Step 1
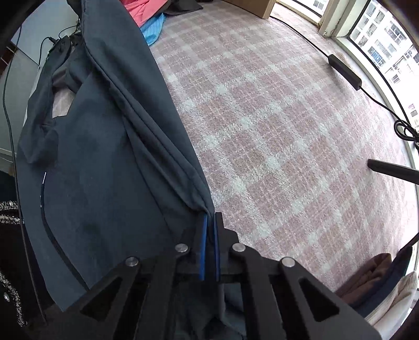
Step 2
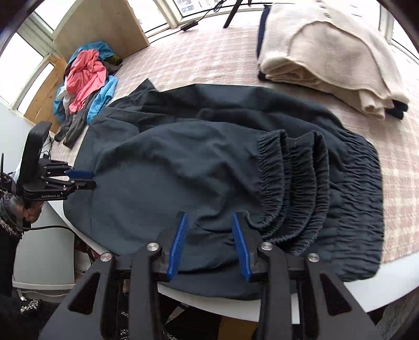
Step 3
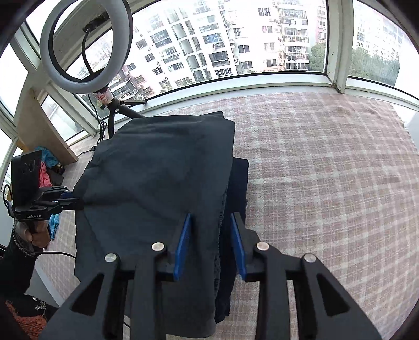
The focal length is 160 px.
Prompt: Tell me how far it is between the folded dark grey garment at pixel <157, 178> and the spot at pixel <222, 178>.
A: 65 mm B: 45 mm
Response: A

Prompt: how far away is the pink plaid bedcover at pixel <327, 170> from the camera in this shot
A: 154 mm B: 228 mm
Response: B

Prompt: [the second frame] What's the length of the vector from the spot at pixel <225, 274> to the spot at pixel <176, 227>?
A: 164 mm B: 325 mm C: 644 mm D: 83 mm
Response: D

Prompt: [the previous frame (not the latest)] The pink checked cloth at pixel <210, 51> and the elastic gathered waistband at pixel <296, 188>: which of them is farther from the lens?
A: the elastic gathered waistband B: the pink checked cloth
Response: B

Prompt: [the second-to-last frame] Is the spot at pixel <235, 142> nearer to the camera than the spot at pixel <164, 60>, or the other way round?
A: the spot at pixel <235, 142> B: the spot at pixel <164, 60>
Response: A

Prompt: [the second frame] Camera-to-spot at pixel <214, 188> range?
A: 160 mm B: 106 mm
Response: A

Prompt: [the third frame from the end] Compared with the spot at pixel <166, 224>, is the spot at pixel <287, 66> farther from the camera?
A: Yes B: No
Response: A

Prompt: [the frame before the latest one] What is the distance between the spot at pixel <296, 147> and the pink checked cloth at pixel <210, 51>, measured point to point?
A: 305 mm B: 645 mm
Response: A

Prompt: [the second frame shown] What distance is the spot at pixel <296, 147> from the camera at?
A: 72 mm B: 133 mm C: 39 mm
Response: B

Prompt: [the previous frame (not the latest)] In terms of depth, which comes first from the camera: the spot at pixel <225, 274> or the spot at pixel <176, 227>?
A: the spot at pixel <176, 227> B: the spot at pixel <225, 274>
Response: A

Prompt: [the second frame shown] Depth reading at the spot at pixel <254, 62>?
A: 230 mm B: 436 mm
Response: A

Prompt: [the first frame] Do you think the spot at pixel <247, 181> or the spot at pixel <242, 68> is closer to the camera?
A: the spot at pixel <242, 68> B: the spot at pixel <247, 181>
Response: B

